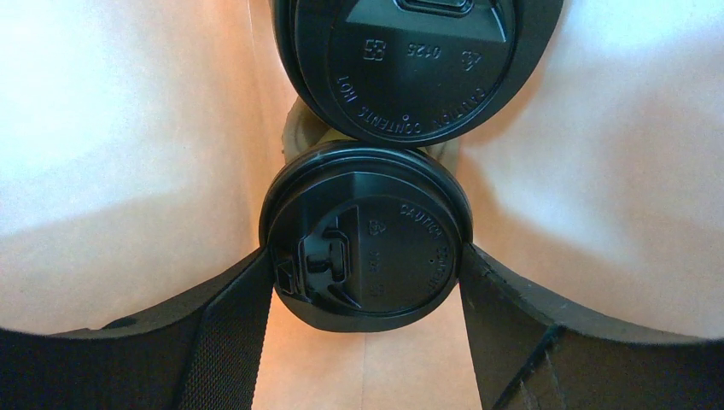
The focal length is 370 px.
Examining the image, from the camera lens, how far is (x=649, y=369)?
49mm

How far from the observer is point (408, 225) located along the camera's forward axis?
0.378ft

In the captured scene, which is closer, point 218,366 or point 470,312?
point 218,366

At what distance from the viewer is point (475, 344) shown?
0.12 meters

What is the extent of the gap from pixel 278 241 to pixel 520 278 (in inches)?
2.96

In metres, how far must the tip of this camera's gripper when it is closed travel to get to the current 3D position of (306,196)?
0.05

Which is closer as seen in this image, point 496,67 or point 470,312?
point 496,67

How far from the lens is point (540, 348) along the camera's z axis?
7.7 cm

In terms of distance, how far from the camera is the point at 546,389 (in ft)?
0.25

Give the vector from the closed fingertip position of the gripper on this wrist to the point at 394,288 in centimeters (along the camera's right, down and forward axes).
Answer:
(0.9, 0.9, -2.3)

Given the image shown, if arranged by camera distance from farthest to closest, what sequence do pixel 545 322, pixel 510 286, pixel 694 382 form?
pixel 510 286 > pixel 545 322 > pixel 694 382

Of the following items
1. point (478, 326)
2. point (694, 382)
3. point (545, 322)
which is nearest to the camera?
point (694, 382)

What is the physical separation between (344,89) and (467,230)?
0.214 feet

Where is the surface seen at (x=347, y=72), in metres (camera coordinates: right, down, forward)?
(-0.005, -0.035, 0.096)

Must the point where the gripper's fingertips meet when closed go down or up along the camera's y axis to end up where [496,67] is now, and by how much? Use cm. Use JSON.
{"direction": "up", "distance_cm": 5.6}

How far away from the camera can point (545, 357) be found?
0.249 ft

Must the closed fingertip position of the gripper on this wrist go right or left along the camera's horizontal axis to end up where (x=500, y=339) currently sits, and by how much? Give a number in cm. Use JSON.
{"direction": "right", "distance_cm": 3.6}

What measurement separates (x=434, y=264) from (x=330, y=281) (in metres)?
0.04

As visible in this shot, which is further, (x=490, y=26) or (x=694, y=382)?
(x=490, y=26)

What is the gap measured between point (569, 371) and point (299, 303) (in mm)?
89

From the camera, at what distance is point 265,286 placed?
129mm

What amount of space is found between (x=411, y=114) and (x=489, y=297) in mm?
58

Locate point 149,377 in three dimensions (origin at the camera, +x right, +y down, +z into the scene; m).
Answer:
(-0.037, 0.029, 0.061)

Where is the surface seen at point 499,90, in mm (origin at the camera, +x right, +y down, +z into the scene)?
(37, -32, 104)

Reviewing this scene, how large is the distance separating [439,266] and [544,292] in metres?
0.04

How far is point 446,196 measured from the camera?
11.9 centimetres

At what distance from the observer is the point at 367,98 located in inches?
3.98
